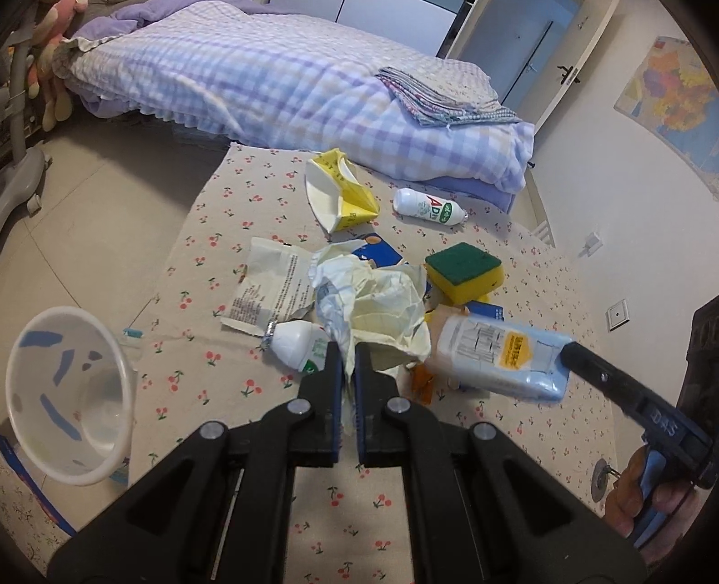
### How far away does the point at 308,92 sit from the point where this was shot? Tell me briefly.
About 0.391 meters.

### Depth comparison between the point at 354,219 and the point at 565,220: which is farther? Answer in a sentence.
I think the point at 565,220.

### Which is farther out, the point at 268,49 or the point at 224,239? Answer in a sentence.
It's the point at 268,49.

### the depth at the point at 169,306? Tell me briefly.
Roughly 0.218 meters.

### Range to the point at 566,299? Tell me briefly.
Close to 0.452 meters.

